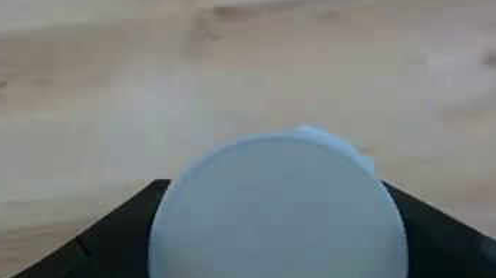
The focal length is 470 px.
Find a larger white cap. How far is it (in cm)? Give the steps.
Location: (278, 247)
Opposite edges: (149, 250), (406, 250)
Span in pixels = 406 - 149 = 257 px
Real span ≈ 4.5 cm
Depth = focal length · real span / span in pixels = 470 · 4.5 / 257 = 8.2 cm
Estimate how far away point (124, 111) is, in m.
0.25
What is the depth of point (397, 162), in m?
0.26
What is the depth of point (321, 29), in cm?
27.0
